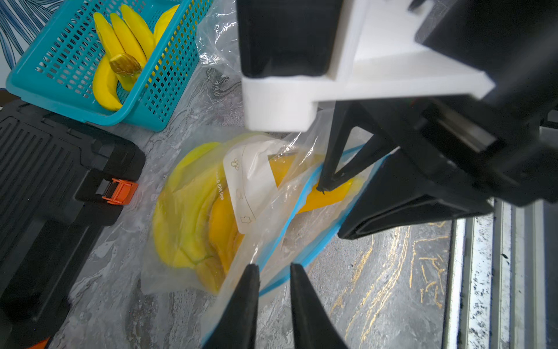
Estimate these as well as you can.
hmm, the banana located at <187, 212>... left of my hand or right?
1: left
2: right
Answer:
1: left
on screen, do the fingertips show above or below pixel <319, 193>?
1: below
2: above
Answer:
1: below
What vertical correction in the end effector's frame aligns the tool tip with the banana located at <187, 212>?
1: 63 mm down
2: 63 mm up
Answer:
1: 63 mm down
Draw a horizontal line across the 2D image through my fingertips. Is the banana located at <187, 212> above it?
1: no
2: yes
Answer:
2: yes
